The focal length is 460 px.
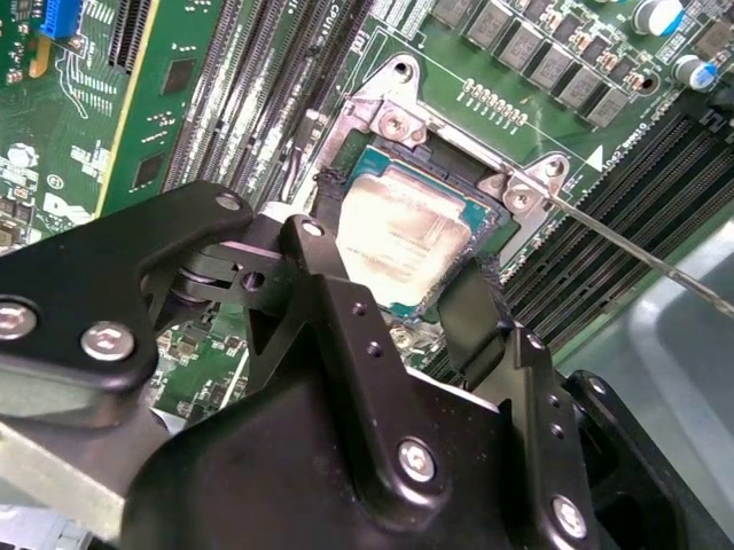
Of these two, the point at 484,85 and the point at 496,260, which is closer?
the point at 484,85

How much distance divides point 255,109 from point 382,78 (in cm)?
3.8

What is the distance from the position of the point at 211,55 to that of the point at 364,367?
9.9 cm

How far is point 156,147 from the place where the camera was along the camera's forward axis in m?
0.13

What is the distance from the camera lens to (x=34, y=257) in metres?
0.07

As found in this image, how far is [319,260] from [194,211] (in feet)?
0.09

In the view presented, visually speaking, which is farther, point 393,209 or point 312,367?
point 393,209

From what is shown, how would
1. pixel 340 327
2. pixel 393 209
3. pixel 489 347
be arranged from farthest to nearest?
pixel 393 209
pixel 489 347
pixel 340 327

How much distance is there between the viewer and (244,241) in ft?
0.35

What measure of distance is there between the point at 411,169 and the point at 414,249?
2.8cm

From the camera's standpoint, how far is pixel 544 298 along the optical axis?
0.17 metres

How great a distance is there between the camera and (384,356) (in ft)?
0.25

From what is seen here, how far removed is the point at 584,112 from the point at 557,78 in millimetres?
13

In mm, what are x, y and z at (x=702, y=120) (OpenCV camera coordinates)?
(89, -40, 119)

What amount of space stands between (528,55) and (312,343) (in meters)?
0.09

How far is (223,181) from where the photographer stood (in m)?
0.15

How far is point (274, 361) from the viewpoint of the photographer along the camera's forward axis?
0.10 metres

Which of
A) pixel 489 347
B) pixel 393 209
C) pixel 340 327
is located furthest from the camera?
pixel 393 209

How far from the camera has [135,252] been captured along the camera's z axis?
7.7 cm

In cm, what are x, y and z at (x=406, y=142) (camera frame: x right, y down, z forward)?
(1.2, -3.9, 13.7)

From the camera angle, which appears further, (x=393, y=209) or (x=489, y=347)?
(x=393, y=209)

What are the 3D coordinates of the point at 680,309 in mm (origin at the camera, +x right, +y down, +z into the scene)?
(110, 13, 158)

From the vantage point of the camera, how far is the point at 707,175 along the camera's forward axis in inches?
5.45
